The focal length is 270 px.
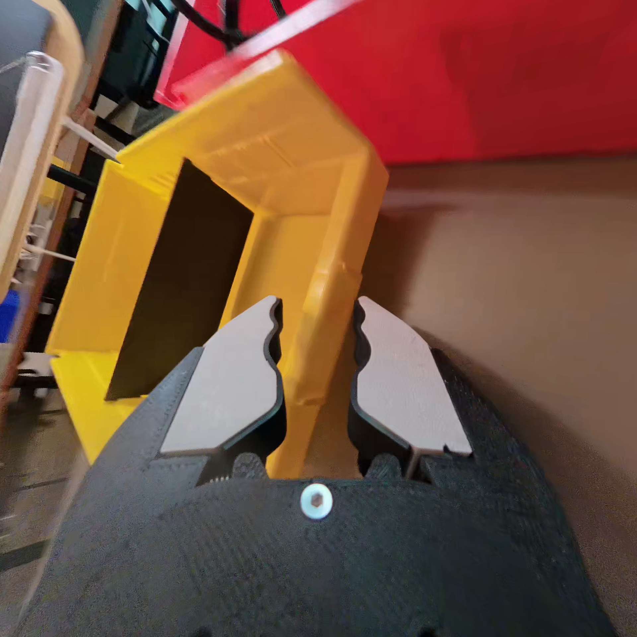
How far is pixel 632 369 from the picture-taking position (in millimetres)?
106

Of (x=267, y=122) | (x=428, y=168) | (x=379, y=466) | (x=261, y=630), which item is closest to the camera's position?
(x=261, y=630)

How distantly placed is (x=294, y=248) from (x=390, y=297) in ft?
0.299

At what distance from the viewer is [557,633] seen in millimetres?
36

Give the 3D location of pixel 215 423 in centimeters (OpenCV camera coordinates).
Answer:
(-2.6, 2.7, 6.8)

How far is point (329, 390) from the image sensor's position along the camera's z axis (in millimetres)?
186

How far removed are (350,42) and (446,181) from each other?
0.296 feet

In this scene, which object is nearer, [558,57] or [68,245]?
[558,57]

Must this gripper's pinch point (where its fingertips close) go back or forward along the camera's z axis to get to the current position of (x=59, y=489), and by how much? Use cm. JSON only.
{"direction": "forward", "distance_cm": 222.6}

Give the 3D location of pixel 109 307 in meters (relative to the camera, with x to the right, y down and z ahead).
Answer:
(-0.234, -0.012, 0.299)

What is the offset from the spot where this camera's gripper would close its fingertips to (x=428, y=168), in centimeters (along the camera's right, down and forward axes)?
(7.2, -8.8, 2.9)

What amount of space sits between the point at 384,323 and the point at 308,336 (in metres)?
0.042

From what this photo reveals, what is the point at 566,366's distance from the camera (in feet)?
0.385

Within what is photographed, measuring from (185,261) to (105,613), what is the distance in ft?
0.708

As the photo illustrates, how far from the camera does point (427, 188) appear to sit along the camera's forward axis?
171mm

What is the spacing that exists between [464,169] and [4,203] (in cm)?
38.5

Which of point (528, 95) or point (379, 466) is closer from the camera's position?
point (379, 466)

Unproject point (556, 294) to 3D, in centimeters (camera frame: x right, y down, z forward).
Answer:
(11.0, -1.1, 12.4)

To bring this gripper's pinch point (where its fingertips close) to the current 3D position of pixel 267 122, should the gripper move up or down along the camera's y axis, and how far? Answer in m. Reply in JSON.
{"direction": "up", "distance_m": 0.092}

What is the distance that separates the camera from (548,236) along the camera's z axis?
12.9 centimetres

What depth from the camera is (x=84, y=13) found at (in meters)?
1.600

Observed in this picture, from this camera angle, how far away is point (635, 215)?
0.370 feet

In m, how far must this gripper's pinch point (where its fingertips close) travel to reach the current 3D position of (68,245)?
1.625

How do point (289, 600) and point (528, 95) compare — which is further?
point (528, 95)

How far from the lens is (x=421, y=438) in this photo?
6.5 centimetres

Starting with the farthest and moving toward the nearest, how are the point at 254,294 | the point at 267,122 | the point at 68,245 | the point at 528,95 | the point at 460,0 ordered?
the point at 68,245 → the point at 254,294 → the point at 267,122 → the point at 528,95 → the point at 460,0

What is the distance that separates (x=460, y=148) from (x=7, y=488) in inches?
158.84
